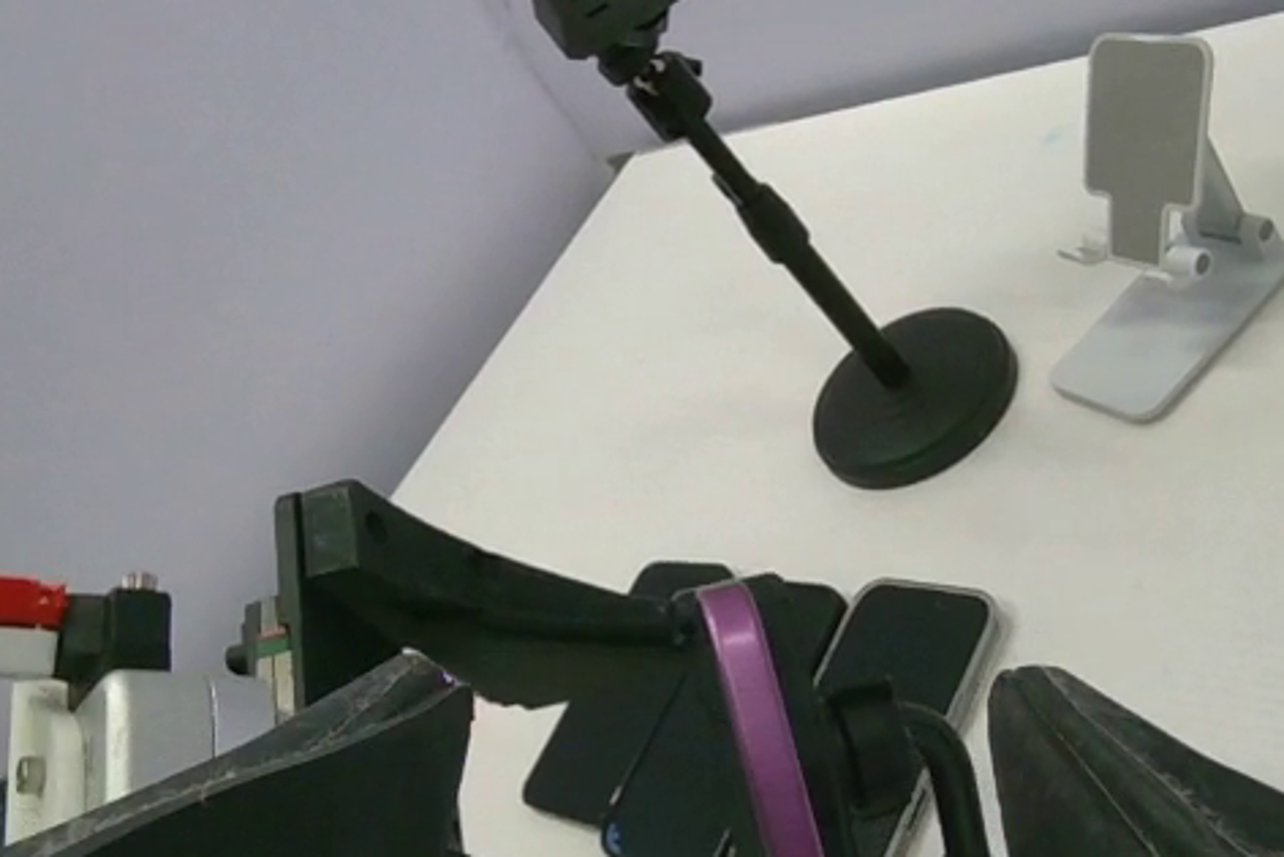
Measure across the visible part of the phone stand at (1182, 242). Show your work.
Physical size ≈ 14.9 cm
Endpoints: (1163, 413), (1206, 46)
Size in the image = sqrt((1206 - 1163)^2 + (413 - 46)^2) = 370 px
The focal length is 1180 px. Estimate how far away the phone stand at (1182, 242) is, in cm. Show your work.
Depth = focal length * physical size / size in the image = 1180 * 14.9 / 370 = 47.5 cm
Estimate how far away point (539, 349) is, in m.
0.90
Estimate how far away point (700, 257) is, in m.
0.84
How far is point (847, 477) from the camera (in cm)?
60.1
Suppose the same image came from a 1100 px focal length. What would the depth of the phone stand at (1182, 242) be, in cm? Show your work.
Depth = focal length * physical size / size in the image = 1100 * 14.9 / 370 = 44.3 cm
